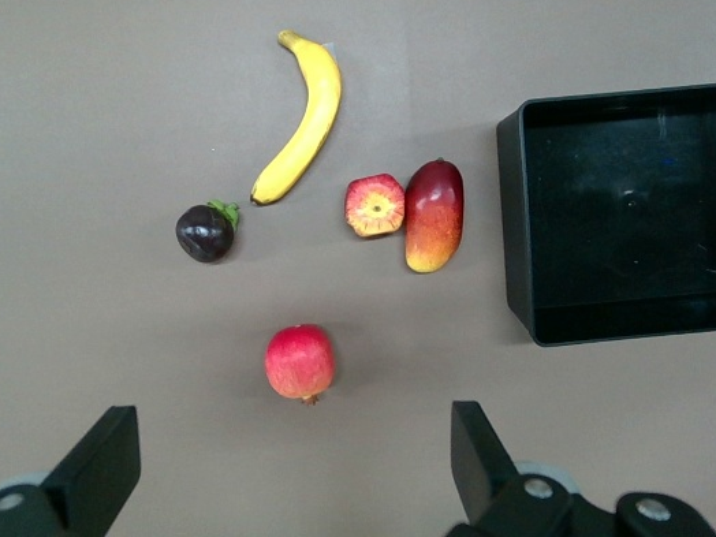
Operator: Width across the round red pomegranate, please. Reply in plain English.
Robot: The true width of the round red pomegranate is 2.9 in.
